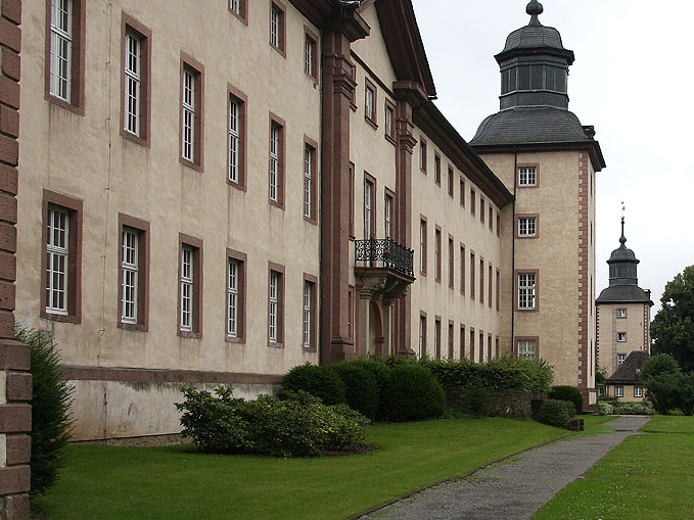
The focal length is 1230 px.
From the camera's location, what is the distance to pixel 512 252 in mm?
63921

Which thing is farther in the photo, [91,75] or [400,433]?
[400,433]

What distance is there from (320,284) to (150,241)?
10416 mm

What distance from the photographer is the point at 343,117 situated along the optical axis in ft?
104

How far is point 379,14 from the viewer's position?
121ft

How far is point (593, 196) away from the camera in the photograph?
65.9 m

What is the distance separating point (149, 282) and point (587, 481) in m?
8.03

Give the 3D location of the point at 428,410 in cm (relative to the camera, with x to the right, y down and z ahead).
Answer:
(213, 391, 3218)

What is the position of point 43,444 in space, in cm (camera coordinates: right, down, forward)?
(-293, 178, 1209)

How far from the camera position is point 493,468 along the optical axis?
63.9 feet

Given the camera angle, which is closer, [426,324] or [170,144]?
[170,144]

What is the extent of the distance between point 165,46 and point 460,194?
105 ft

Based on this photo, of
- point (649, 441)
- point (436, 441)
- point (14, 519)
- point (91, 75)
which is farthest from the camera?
point (649, 441)

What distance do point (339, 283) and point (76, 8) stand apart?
13851 millimetres

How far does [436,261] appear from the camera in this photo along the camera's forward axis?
4780 cm

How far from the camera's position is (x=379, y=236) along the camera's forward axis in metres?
38.0

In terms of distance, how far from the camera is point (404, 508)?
13.6m

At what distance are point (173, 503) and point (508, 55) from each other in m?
57.9

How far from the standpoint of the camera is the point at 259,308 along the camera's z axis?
86.8 feet

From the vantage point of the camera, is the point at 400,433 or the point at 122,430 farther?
the point at 400,433

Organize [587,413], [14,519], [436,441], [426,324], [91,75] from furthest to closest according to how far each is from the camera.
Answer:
[587,413] → [426,324] → [436,441] → [91,75] → [14,519]

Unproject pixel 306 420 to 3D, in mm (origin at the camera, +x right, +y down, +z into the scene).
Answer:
(-652, 2569, 19881)

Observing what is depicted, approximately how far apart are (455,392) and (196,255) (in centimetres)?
1506
